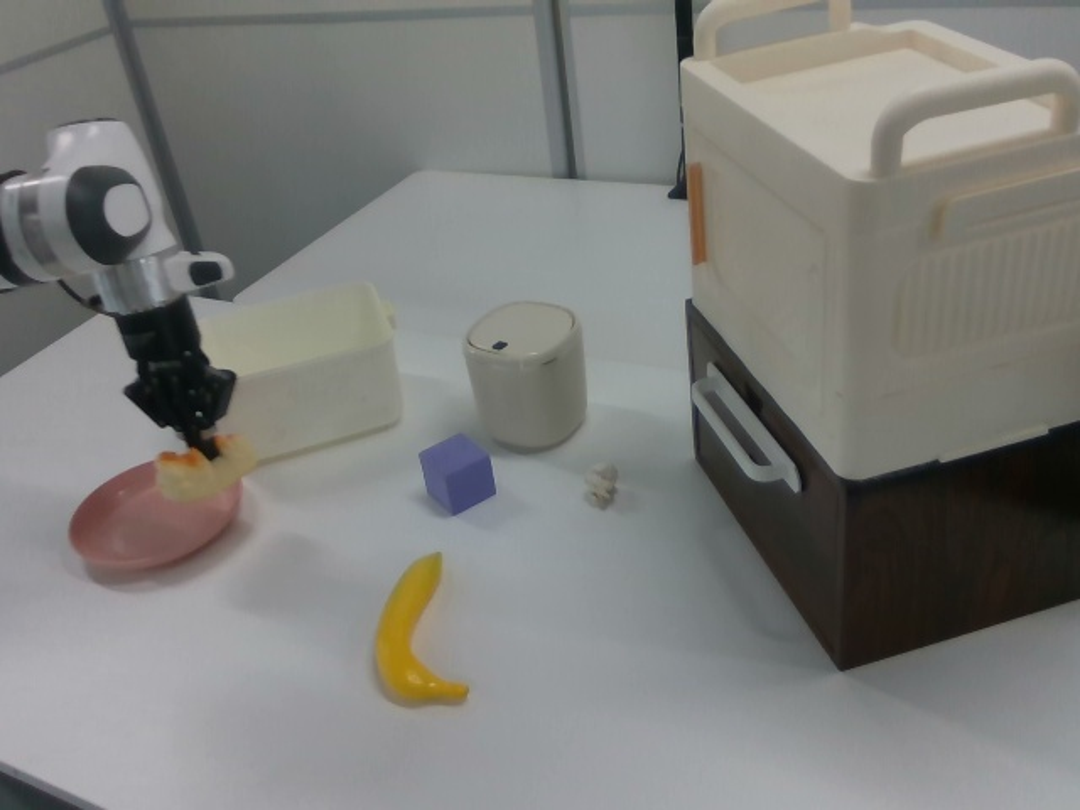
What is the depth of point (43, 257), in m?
0.903
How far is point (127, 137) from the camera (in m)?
0.985
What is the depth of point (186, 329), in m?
1.048
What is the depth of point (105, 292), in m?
1.012
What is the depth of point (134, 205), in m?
0.945
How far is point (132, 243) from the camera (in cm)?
94.5
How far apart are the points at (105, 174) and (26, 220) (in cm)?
8.1
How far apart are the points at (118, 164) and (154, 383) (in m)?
0.231
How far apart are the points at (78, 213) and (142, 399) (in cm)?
26.3
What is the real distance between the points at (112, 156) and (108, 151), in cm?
0.5
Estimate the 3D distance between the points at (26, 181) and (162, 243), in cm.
14.1
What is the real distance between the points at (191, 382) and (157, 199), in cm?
18.7
